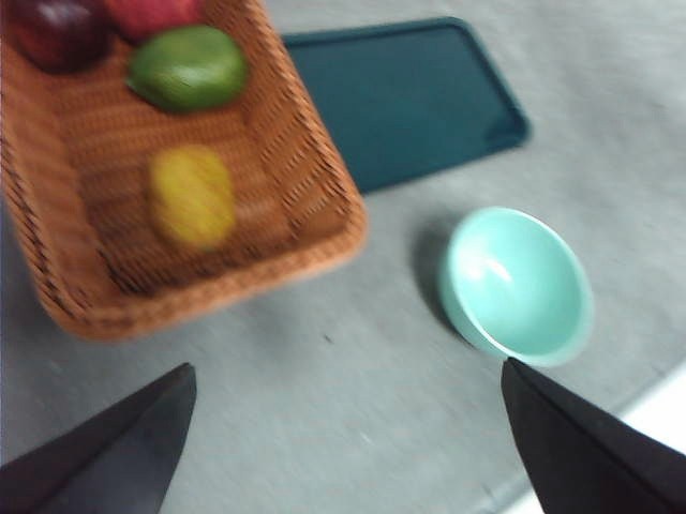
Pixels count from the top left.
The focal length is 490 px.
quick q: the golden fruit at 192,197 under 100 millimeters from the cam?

no

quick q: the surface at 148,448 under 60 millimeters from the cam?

no

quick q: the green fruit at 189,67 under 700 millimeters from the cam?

yes

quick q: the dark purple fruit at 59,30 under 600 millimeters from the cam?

yes

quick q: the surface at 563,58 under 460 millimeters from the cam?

no

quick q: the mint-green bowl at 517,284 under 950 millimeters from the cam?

yes

